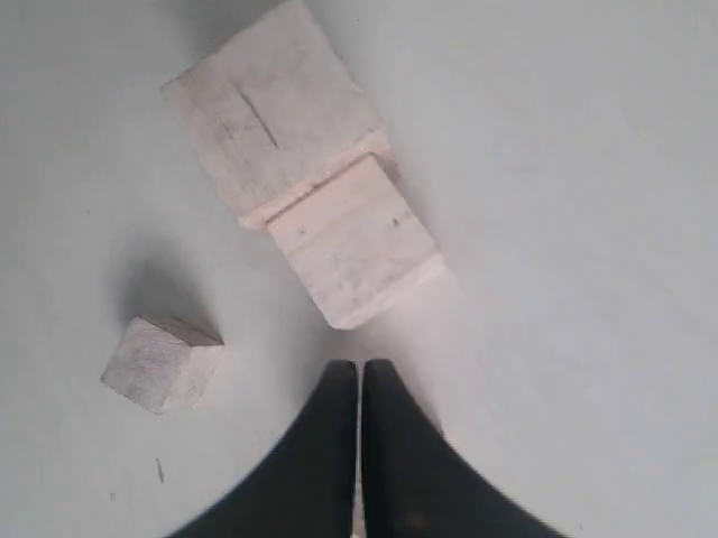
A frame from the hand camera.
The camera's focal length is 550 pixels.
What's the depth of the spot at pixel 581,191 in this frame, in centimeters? 28.8
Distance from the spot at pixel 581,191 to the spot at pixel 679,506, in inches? 6.2
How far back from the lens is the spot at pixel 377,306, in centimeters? 25.1
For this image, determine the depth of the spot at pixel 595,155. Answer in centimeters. 28.9
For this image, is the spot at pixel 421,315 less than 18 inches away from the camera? Yes
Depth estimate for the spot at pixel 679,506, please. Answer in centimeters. 26.2
